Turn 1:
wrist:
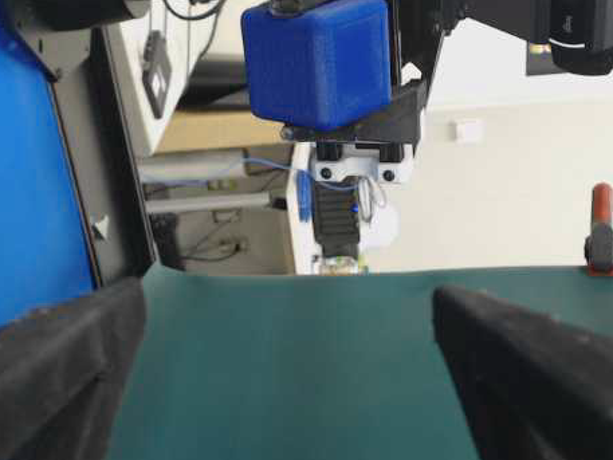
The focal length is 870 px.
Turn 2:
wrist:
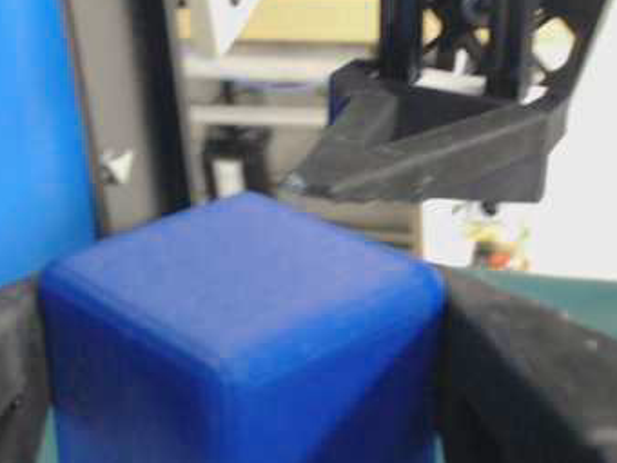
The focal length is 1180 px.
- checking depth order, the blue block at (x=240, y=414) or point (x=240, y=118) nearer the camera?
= blue block at (x=240, y=414)
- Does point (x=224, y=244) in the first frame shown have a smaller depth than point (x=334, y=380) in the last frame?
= Nope.
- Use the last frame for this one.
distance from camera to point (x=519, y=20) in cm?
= 31
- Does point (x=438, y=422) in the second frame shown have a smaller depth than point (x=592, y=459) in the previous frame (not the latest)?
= Nope.
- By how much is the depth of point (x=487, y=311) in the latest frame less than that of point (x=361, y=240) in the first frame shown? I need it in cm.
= 242
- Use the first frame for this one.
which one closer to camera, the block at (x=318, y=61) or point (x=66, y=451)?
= point (x=66, y=451)
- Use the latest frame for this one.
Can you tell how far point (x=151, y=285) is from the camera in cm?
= 14
